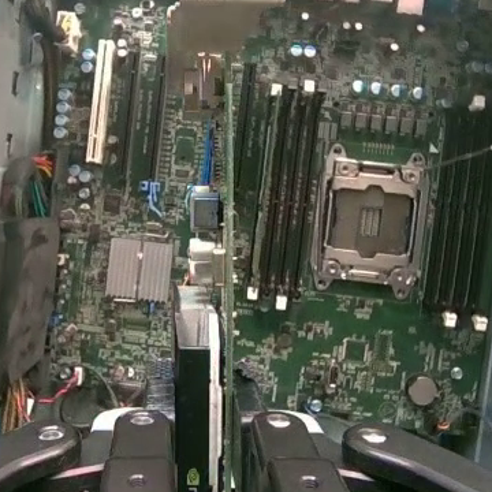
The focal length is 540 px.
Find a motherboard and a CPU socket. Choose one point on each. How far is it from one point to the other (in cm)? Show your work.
Motherboard: at (372, 118), depth ≈ 37.1 cm
CPU socket: at (372, 207), depth ≈ 37.5 cm
Gap across the image ≈ 6.1 cm
Depth gap = 37.5 - 37.1 = 0.4 cm
Total distance = sqrt(gap across the image^2 + depth gap^2) = sqrt(6.1^2 + 0.4^2) = 6.1 cm
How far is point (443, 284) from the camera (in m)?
0.373
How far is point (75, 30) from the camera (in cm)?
37.4
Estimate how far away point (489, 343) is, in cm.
37.1
